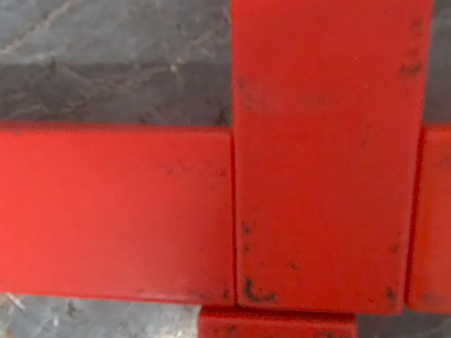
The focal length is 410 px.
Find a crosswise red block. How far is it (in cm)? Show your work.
Position in the image: (58, 209)
Endpoints: (64, 295), (68, 123)
Span in pixels = sqrt((68 - 64)**2 + (295 - 123)**2) = 172 px
Physical span ~ 3.0 cm
Distance from the camera = focal length * physical span / span in pixels = 410 * 3.0 / 172 = 7.2 cm
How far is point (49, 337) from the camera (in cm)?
10.0
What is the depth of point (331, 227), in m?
0.07
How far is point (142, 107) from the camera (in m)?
0.08
